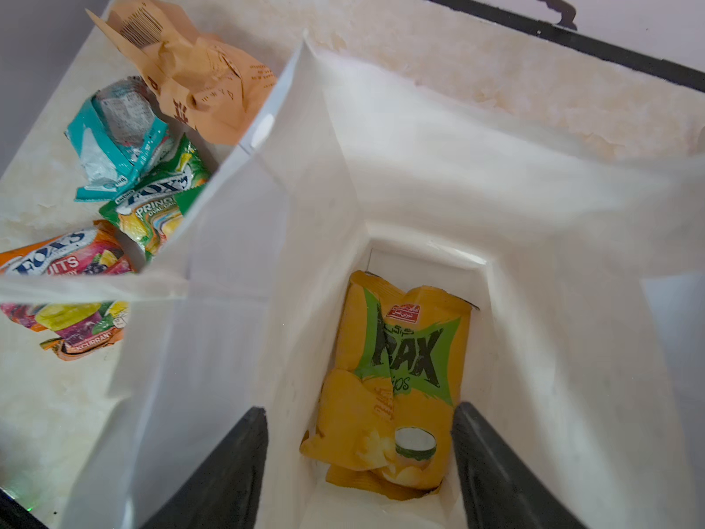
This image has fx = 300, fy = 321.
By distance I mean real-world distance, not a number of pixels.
Query: what is distance between the point at (542, 196) and the point at (533, 62)
No need to be exact. Tell me briefly.
Result: ~33 cm
Query: what is distance between the point at (99, 363) and the point at (116, 242)
No need to be exact. Tell me briefly.
Result: ~13 cm
Query: what is distance between the point at (458, 38) and the point at (194, 313)
No need to be exact. Tell me briefly.
Result: ~42 cm
Query: I'm trying to figure out if the point at (542, 196) or the point at (99, 363) is closer to the camera. Which? Answer in a sentence.
Result: Pretty sure it's the point at (542, 196).
Query: Estimate how far from the lens the point at (142, 99) is. No need to be exact. Answer in a sentence.
Result: Its depth is about 35 cm.
Query: Out of the point at (194, 313) and the point at (116, 242), which is closer in? Tell me briefly.
Result: Looks like the point at (194, 313).
Query: Let me know the depth of the point at (533, 62). No need to be exact. Answer in a sentence.
Result: It's about 34 cm away.
Query: Estimate how far from the lens the point at (458, 38) is. No need to be exact. Tell me briefly.
Result: Roughly 35 cm from the viewpoint.
